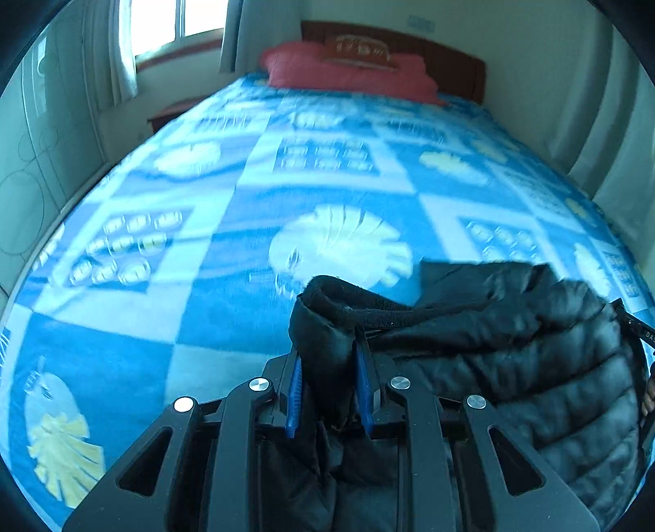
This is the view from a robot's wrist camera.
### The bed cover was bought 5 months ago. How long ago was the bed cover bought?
The bed cover was bought 5 months ago.

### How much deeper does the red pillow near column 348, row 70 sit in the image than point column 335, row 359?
0.697 m, approximately.

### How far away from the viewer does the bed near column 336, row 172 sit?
I'd estimate 0.331 m.

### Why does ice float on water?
Ice floats because it is less dense than liquid water.

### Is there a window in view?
Yes, at the upper left.

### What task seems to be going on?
The gripper seems to be handling or folding a black quilted garment on a bed.

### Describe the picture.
A gripper holds a black quilted garment over a bed with a blue and white patterned cover, with red bedding at the far end and a window on the left.

